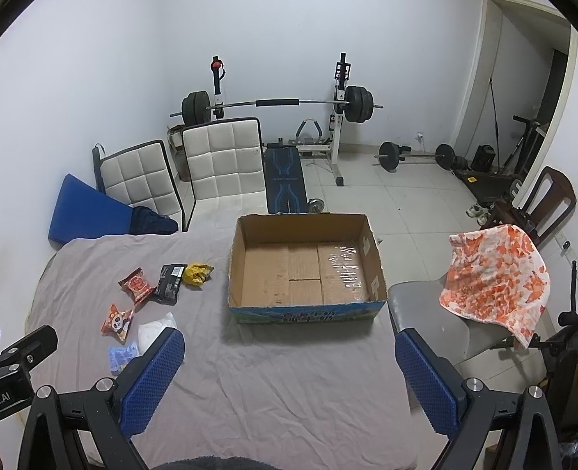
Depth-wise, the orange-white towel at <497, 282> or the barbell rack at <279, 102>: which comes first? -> the orange-white towel
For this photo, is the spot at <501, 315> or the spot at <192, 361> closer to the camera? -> the spot at <192, 361>
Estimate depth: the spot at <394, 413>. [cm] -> 41.3 cm
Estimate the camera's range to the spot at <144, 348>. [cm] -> 46.8 cm
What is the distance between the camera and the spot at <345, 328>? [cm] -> 56.2 cm
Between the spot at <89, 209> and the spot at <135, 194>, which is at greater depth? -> the spot at <135, 194>
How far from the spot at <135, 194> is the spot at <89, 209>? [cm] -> 31.2 cm
